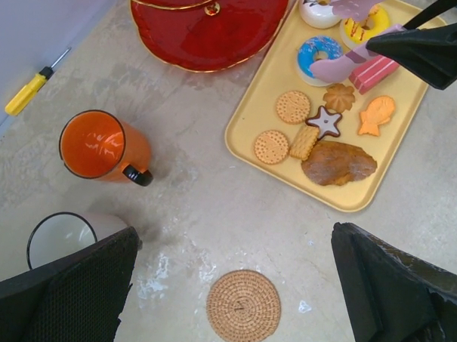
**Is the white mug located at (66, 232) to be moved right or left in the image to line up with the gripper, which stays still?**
right

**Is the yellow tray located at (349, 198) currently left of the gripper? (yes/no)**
no

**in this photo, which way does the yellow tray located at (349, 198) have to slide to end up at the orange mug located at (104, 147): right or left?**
left

